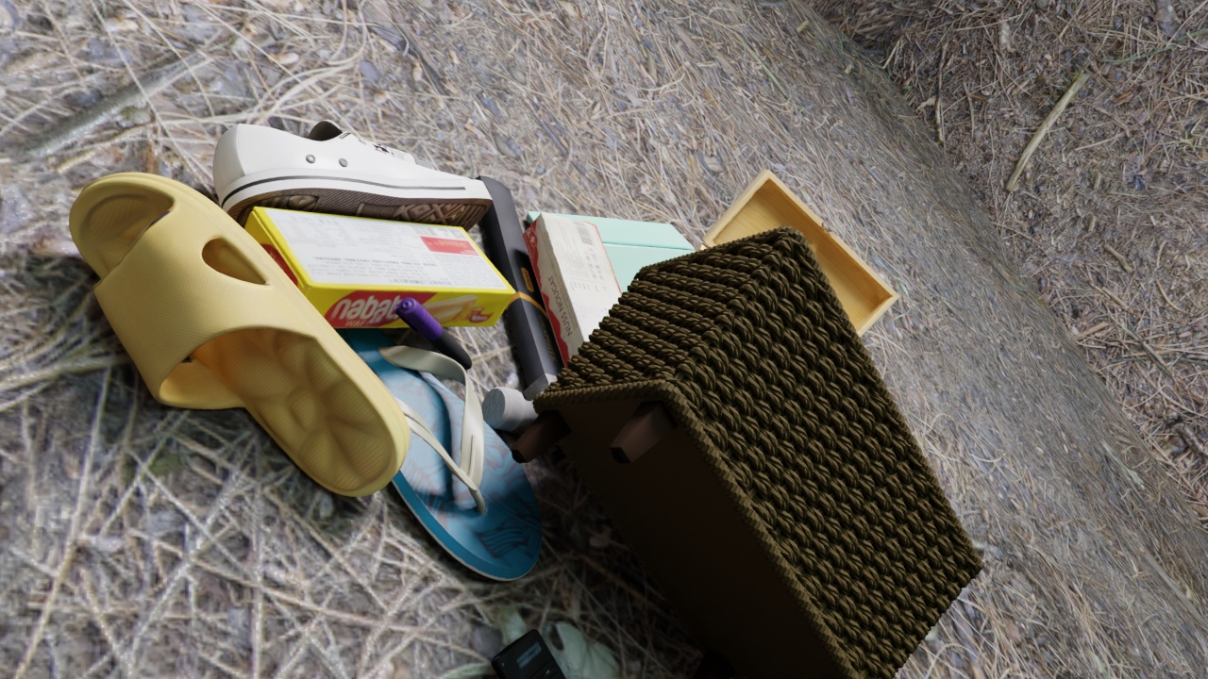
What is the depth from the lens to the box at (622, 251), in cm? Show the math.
Edges: (557, 215), (693, 250)
Actual size parallel to the image plane ≈ 15.3 cm
Size in the image = √((693 − 557)² + (250 − 215)²) = 140 px
Focal length ≈ 870 px
Depth = focal length × actual size / size in the image = 870 × 15.3 / 140 = 95.1 cm
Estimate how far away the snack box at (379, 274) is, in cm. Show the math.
Edges: (278, 264), (514, 290)
Actual size parallel to the image plane ≈ 18.5 cm
Size in the image = √((514 − 278)² + (290 − 264)²) = 237 px
Depth = focal length × actual size / size in the image = 870 × 18.5 / 237 = 67.9 cm
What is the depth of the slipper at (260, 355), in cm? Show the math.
Edges: (93, 182), (370, 495)
Actual size parallel to the image plane ≈ 26.1 cm
Size in the image = √((370 − 93)² + (495 − 182)²) = 418 px
Depth = focal length × actual size / size in the image = 870 × 26.1 / 418 = 54.3 cm
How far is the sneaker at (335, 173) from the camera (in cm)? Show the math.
Edges: (213, 184), (487, 187)
Actual size parallel to the image plane ≈ 22.8 cm
Size in the image = √((487 − 213)² + (187 − 184)²) = 274 px
Depth = focal length × actual size / size in the image = 870 × 22.8 / 274 = 72.4 cm
